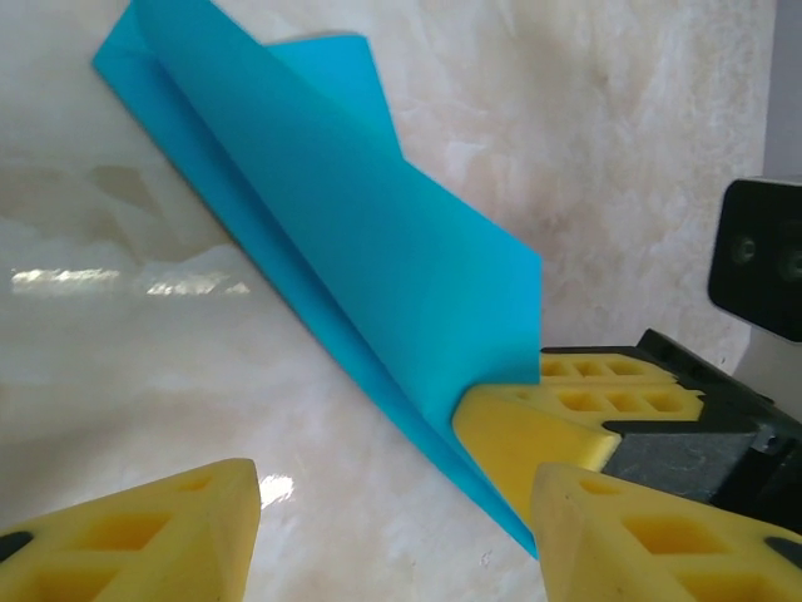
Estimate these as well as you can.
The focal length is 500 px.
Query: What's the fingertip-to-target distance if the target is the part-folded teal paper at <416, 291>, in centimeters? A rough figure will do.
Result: 4 centimeters
